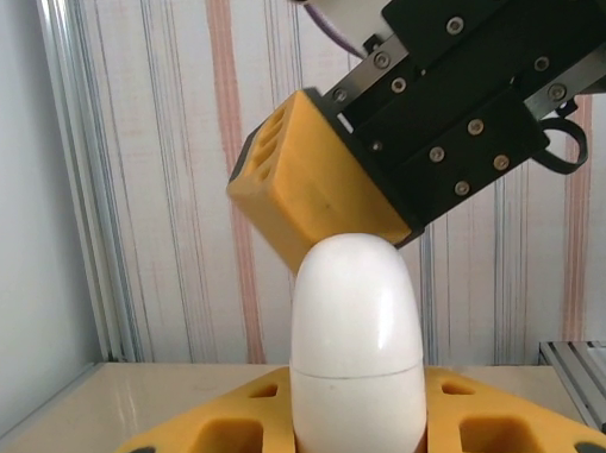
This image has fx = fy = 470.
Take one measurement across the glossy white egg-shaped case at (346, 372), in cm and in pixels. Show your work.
True size: about 2.0 cm
Edges: (291, 375), (423, 368)
Size in the image = sqrt((423 - 291)^2 + (375 - 368)^2) = 132 px
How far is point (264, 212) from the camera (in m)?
0.11
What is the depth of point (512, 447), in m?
0.07
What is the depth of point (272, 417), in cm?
7.0
